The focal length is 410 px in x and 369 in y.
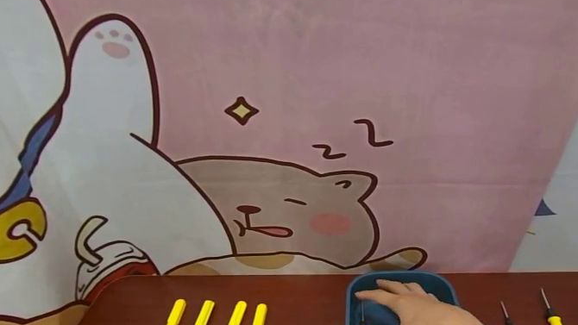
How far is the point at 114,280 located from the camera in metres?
0.765

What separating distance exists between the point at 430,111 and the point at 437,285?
0.283 meters

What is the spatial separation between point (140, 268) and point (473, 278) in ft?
2.028

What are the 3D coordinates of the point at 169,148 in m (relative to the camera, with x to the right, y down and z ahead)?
(-0.159, -0.018, 0.588)

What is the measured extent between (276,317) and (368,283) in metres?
0.164

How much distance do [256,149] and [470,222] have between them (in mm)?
350

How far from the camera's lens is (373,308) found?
2.032ft

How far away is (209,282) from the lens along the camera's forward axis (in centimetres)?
73.9

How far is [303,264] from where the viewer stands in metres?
0.707

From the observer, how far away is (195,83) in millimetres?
521

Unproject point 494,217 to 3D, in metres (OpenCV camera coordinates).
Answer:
(0.320, 0.093, 0.591)

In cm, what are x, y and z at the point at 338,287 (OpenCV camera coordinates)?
(8.8, 24.9, 70.1)

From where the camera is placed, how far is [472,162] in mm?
537

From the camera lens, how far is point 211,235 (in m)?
0.689

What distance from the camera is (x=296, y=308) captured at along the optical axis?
65.4 centimetres

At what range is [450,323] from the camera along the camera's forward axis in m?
0.419

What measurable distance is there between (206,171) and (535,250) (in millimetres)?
551
